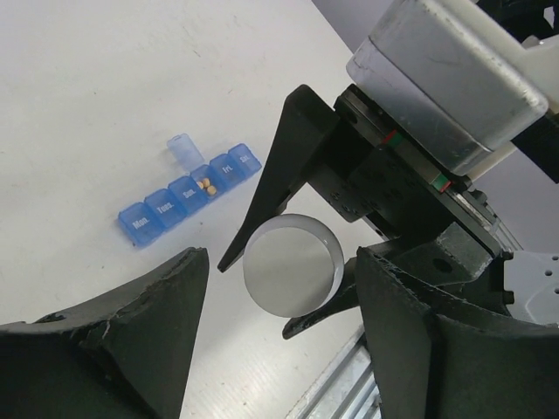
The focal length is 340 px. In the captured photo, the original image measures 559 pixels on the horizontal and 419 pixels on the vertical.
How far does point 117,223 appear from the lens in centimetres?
33.9

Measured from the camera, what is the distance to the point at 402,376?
0.288 ft

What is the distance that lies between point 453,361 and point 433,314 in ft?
0.050

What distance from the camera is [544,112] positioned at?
0.073m

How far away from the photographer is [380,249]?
0.541 feet

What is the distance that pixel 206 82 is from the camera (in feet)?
1.472

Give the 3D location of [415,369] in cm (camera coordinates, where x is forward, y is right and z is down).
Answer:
(7.9, 3.2, 3.6)

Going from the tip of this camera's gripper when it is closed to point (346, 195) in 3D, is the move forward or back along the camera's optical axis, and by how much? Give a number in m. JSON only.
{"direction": "forward", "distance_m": 0.040}

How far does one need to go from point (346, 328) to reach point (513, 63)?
0.381 meters

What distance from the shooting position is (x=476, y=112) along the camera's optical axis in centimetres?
7.6

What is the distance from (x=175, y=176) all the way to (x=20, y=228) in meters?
0.150

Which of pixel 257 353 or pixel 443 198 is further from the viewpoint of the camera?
pixel 257 353

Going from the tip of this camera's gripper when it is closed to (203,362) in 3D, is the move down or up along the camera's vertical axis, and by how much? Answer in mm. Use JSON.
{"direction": "down", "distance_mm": 126}

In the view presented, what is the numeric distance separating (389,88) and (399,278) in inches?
2.14

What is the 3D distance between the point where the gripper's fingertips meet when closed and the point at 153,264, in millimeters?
231

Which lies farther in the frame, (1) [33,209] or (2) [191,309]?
(1) [33,209]

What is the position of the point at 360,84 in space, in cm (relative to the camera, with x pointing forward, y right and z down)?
(8.9, 2.1, -3.4)

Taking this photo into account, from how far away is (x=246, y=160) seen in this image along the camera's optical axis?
1.329 feet

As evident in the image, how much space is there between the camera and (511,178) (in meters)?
0.593

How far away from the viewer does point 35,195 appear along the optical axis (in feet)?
1.036

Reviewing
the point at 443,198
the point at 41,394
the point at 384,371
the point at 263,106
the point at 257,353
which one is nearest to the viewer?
the point at 41,394

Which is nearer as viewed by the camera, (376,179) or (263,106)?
(376,179)

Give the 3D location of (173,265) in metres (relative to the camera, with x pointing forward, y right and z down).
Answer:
(0.115, -0.036, 0.018)

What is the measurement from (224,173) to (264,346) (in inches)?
7.59

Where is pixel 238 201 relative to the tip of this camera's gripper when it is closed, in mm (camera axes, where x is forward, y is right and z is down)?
(258, -49, -32)

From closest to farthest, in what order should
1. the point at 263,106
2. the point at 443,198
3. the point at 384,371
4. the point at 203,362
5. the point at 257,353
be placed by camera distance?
the point at 384,371
the point at 443,198
the point at 203,362
the point at 257,353
the point at 263,106
